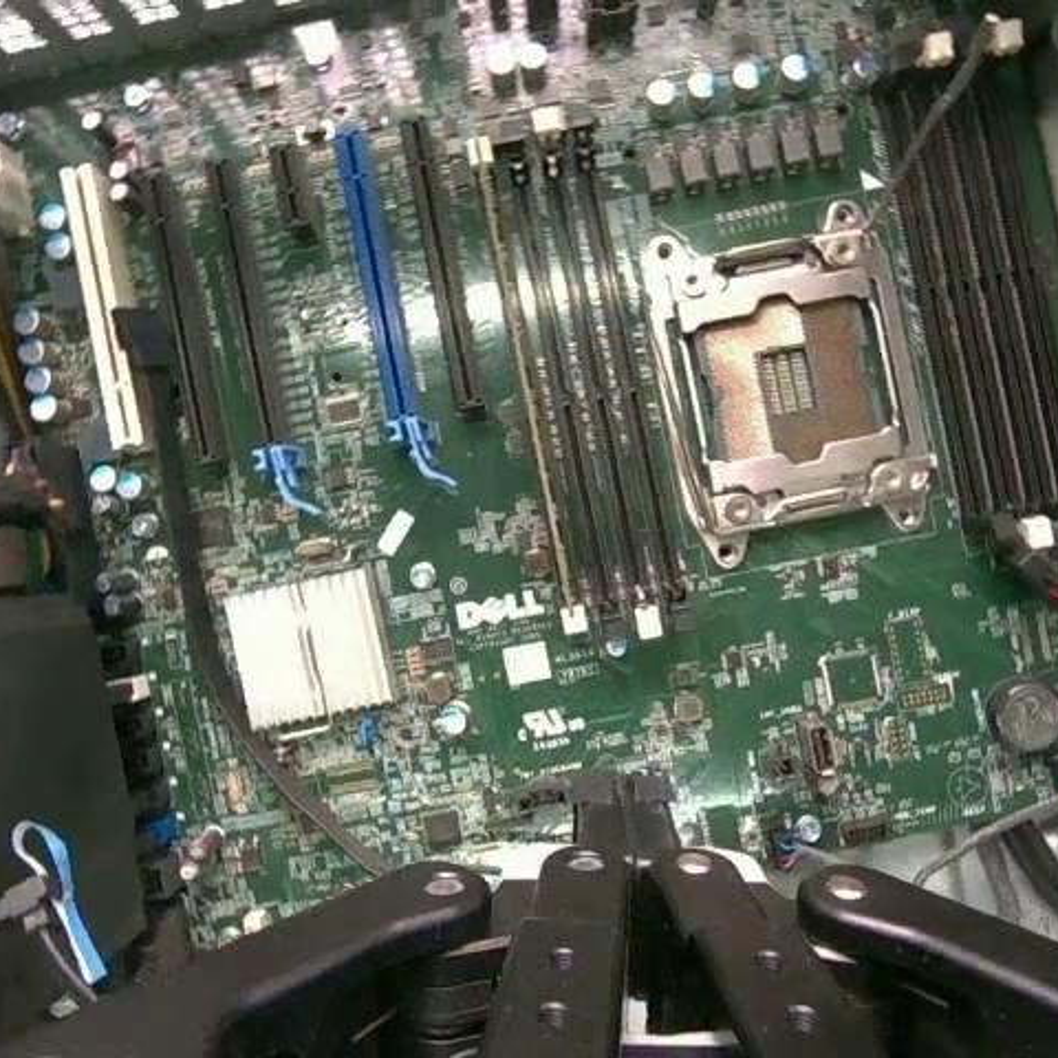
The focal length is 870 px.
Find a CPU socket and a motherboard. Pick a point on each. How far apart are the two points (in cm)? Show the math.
CPU socket: at (792, 408), depth ≈ 26.3 cm
Motherboard: at (616, 430), depth ≈ 26.3 cm
Gap across the image ≈ 5.4 cm
Depth gap = 26.3 - 26.3 = 0.0 cm
Total distance = √(gap across the image² + depth gap²) = √(5.4² + 0.0²) = 5.4 cm
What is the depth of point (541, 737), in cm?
26.7
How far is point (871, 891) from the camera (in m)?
0.100
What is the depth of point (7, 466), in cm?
24.2
